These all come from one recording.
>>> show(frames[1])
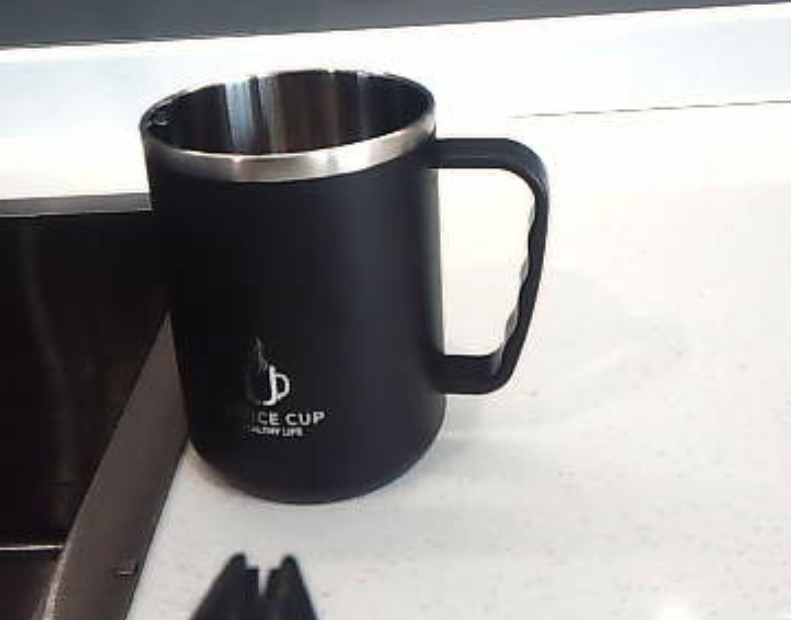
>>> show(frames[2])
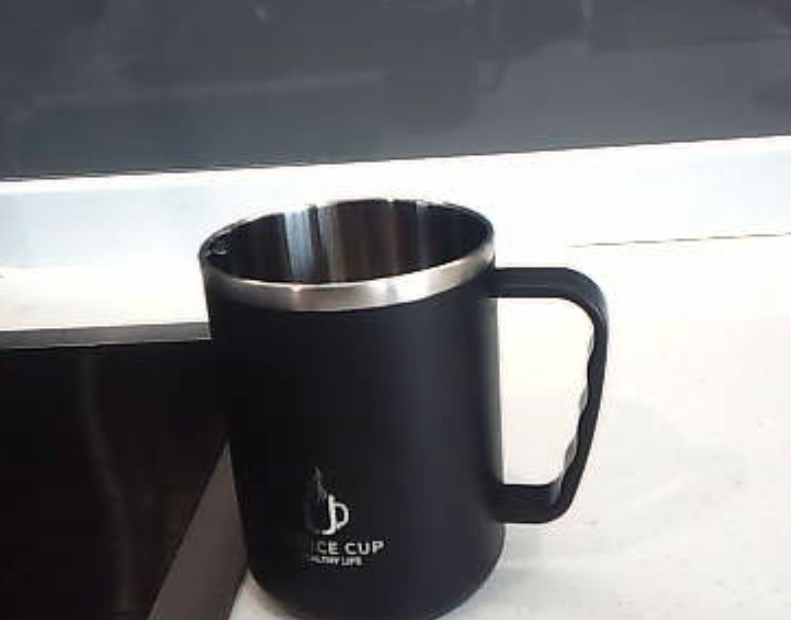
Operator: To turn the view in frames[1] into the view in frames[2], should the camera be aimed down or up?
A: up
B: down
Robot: A
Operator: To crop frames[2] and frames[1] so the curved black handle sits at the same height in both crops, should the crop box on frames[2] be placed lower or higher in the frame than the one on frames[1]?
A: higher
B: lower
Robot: B
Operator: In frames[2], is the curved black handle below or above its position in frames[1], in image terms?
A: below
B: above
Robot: A
